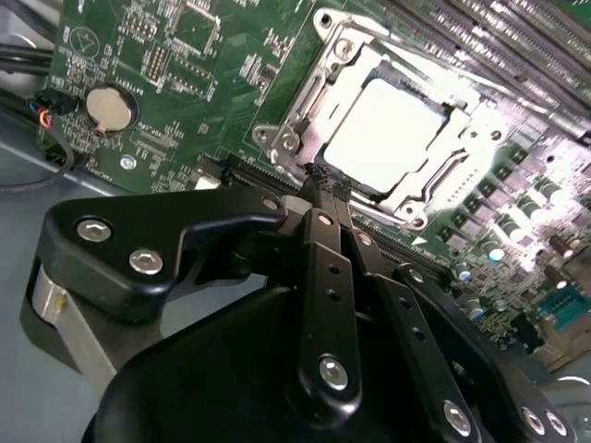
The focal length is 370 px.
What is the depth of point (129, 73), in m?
0.161
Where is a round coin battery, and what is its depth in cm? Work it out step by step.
Location: (112, 108)
Edge pixels: (88, 116), (134, 98)
Span in pixels = sqrt((134 - 88)^2 + (116 - 98)^2) = 49 px
Physical span: about 2.2 cm
Depth = focal length * physical span / span in pixels = 370 * 2.2 / 49 = 16.6 cm
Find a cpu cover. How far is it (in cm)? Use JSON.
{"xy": [295, 114], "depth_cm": 16.3}
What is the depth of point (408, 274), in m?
0.117
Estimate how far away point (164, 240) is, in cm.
7.9
